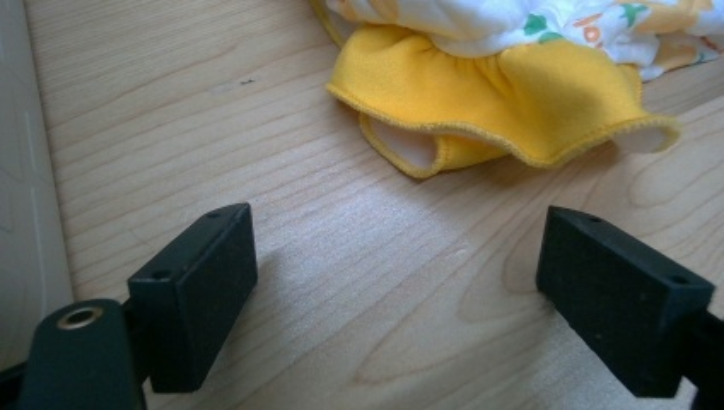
### Find the depth of the point at [55, 21].
15.2 cm.

### does the point at [646, 333] exceed 3 cm in distance from the camera
(yes/no)
Yes.

### Where along the depth axis is the point at [267, 272], counting from the camera?
10.4 cm.

### Distance between the point at [55, 21] and the point at [24, 322] please
13.7 cm.

### In this image, which is closer: the point at [229, 240] or the point at [427, 120]?
The point at [229, 240].

### Give me the direct distance from the point at [267, 272] to the point at [646, 333].
8.5 cm.

### what is distance of the point at [24, 322] to the camera
7.7 cm.

